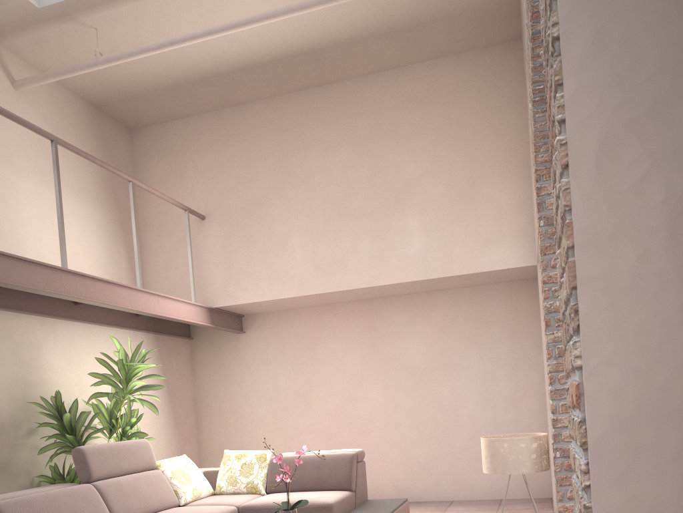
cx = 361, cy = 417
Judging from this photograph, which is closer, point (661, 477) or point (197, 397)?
point (661, 477)

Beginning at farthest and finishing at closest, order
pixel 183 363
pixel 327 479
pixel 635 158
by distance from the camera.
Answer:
pixel 183 363
pixel 327 479
pixel 635 158

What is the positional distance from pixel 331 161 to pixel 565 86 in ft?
17.2

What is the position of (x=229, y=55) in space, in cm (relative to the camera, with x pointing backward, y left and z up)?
(-536, 118, 321)

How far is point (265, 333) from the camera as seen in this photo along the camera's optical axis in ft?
22.9

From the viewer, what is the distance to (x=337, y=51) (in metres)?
5.41

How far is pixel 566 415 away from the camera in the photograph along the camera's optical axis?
10.7 ft

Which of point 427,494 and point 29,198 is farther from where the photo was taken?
point 427,494

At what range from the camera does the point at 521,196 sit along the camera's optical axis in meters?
5.49

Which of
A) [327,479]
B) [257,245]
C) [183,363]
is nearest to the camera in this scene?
[327,479]

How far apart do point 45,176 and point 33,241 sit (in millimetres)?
646

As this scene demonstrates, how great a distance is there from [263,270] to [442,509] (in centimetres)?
303

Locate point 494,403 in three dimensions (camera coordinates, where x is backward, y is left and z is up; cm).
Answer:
(-630, -138, 15)

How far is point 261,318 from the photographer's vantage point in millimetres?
6991

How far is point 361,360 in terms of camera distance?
21.9 ft

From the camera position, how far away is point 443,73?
564 cm

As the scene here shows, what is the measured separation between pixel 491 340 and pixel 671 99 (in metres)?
5.27

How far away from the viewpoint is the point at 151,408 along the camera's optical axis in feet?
17.0

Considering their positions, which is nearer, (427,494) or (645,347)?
(645,347)

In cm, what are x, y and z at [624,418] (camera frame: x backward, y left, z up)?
(-112, -49, 0)

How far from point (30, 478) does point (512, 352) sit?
4.58 metres

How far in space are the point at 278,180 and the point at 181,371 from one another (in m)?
2.42

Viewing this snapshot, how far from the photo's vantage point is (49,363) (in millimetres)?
5121
